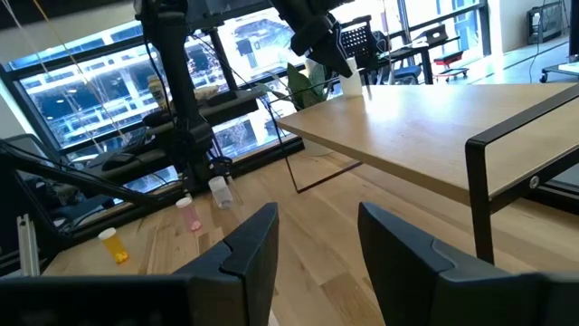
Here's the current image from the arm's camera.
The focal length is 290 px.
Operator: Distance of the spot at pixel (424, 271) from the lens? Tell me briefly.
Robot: The z-distance from the camera to the spot at pixel (424, 271) is 63mm.
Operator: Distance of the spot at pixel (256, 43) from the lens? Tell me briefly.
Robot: The z-distance from the camera to the spot at pixel (256, 43) is 3232mm.
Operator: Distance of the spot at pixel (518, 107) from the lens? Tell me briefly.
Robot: The z-distance from the camera to the spot at pixel (518, 107) is 257mm.
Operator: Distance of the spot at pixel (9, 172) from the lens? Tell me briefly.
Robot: The z-distance from the camera to the spot at pixel (9, 172) is 590mm.
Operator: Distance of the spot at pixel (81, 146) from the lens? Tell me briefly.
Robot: The z-distance from the camera to the spot at pixel (81, 146) is 3090mm.
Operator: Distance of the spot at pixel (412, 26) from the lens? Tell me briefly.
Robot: The z-distance from the camera to the spot at pixel (412, 26) is 3424mm.
